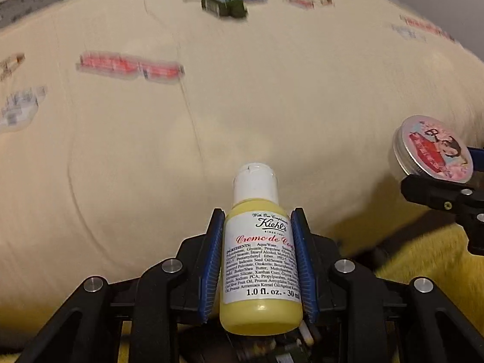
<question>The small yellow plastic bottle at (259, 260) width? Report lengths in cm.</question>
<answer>2.8 centimeters</answer>
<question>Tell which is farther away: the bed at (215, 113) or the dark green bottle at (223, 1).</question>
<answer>the dark green bottle</answer>
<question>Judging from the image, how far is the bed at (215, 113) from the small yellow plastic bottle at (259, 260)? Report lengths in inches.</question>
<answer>5.6 inches</answer>
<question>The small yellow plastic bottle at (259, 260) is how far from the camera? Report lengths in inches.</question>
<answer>3.4 inches</answer>
